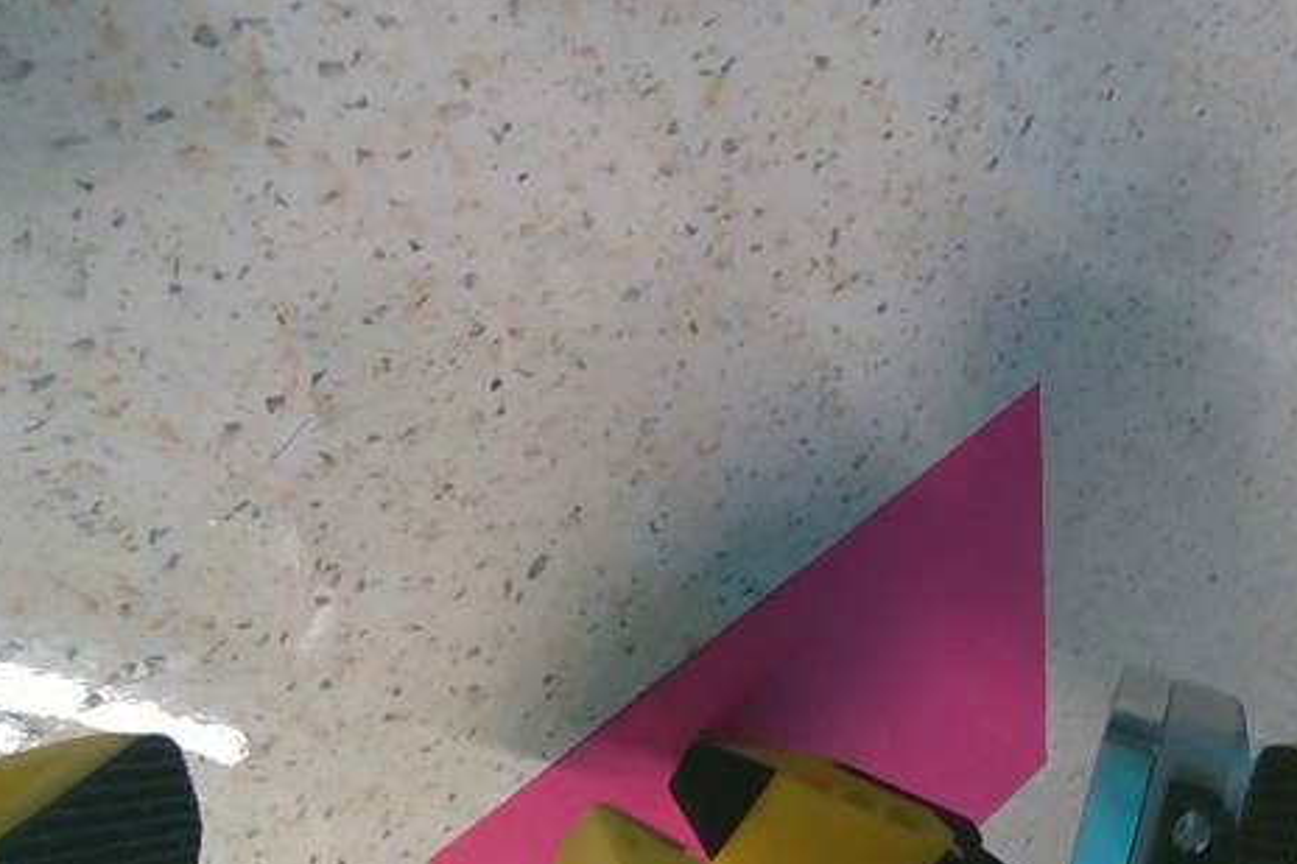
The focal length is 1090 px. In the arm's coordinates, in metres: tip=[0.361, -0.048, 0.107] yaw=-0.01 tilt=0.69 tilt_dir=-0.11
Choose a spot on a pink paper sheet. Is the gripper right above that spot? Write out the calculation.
Pink paper sheet: pixel (895, 658)
Where the gripper would land: (297, 364)
Error right in the image ≈ 0.141 m
Error up in the image ≈ -0.145 m
Image right, in the arm's axes = (cos(yaw), sin(yaw)) = (cos(-0.01), sin(-0.01)) = (1.000, -0.010)
Image up, in the arm's axes = (-sin(yaw), cos(yaw)) = (0.010, 1.000)
Move = error right × image right + error up × image up = 0.141 × (1.000, -0.010) + (-0.145) × (0.010, 1.000) = (0.140, -0.146) m
New position = tip + move = (0.361, -0.048) + (0.140, -0.146) = (0.501, -0.194) m
Length of the move = √(0.140² + (-0.146)²) = 0.202 m
Lined up (within 0.02 m)? 0.202 ≥ 0.02, so no
